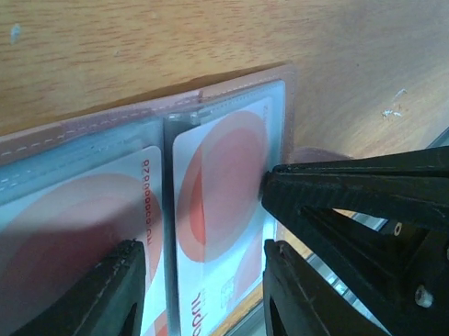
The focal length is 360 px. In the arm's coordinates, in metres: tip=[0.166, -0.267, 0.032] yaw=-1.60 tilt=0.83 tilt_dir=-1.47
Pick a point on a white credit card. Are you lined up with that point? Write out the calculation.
White credit card: pixel (0, 264)
Going straight down, the gripper lands at: (165, 236)
Error right in the picture ≈ -0.044 m
Error up in the picture ≈ 0.018 m (measured in the arm's xy plane; from this camera angle, the point appears below the landing spot)
Picture right, in the arm's axes = (cos(yaw), sin(yaw)) = (cos(-1.60), sin(-1.60)) = (-0.029, -1.000)
Picture up, in the arm's axes = (-sin(yaw), cos(yaw)) = (1.000, -0.029)
Move = error right · picture right + error up · picture up = -0.044 · (-0.029, -1.000) + 0.018 · (1.000, -0.029) = (0.019, 0.043) m
Target = tip + move = (0.166, -0.267) + (0.019, 0.043) = (0.185, -0.224) m
Length of the move = √(0.019² + 0.043²) = 0.047 m
Lined up (within 0.02 m)? 0.047 ≥ 0.02, so no
